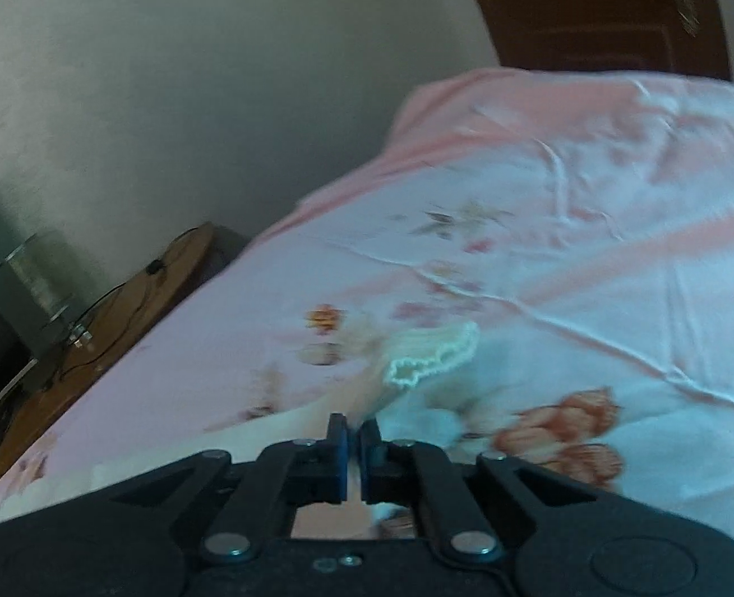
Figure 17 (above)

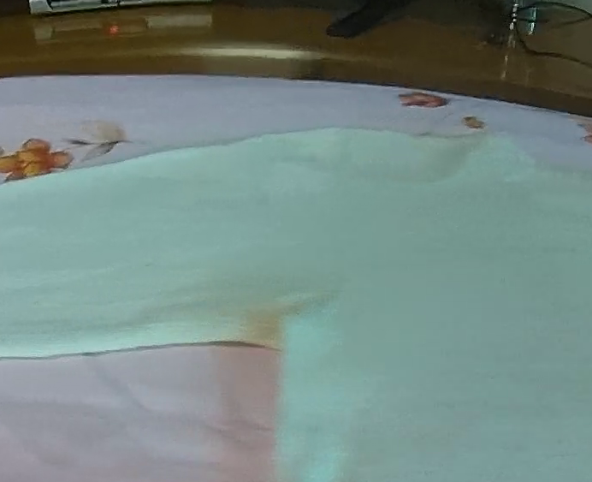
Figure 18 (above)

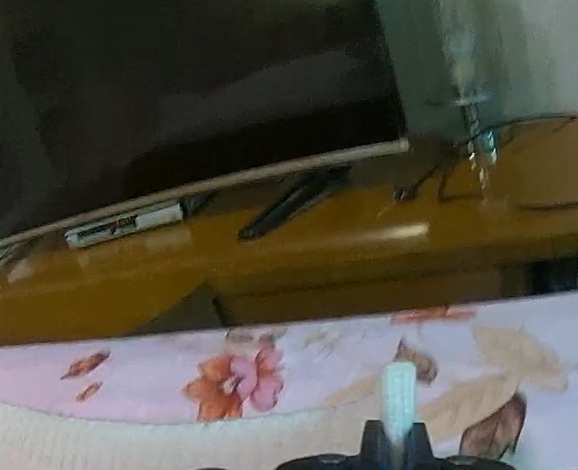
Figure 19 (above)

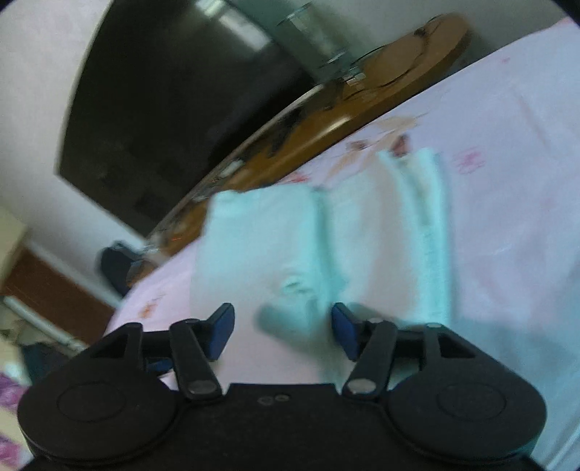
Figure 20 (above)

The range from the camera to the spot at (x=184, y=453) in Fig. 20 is 3.6 cm.
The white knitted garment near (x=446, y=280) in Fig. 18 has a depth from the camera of 26.4 cm.
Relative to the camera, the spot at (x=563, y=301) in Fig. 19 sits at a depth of 27.5 cm.
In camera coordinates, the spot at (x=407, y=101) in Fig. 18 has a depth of 41.5 cm.
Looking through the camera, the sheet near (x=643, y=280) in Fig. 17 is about 19.4 cm away.
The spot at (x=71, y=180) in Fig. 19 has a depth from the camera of 92.9 cm.
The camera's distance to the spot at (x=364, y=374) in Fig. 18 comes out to 21.9 cm.
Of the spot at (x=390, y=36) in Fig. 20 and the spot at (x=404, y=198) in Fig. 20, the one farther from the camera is the spot at (x=390, y=36) in Fig. 20.
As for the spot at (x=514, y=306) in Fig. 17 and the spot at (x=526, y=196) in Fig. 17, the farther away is the spot at (x=526, y=196) in Fig. 17.
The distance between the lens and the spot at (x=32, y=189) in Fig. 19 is 97.7 cm.
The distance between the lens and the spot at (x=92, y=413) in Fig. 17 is 34.1 cm.
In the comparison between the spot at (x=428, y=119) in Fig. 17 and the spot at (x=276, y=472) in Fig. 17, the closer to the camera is the spot at (x=276, y=472) in Fig. 17.
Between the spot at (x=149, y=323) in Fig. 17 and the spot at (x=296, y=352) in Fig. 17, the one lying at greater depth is the spot at (x=149, y=323) in Fig. 17.
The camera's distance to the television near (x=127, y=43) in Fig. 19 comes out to 77.3 cm.
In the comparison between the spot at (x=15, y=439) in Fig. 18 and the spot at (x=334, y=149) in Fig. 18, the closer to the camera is the spot at (x=15, y=439) in Fig. 18.
